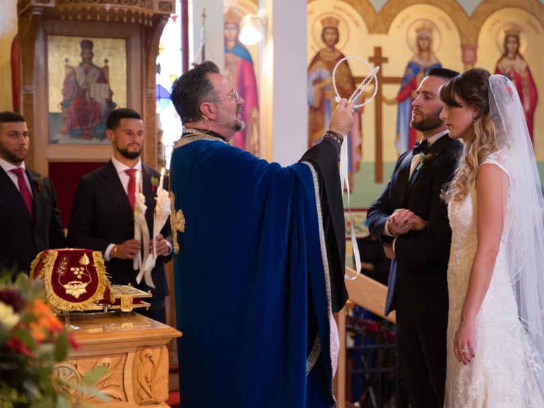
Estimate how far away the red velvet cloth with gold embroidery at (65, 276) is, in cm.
257.8
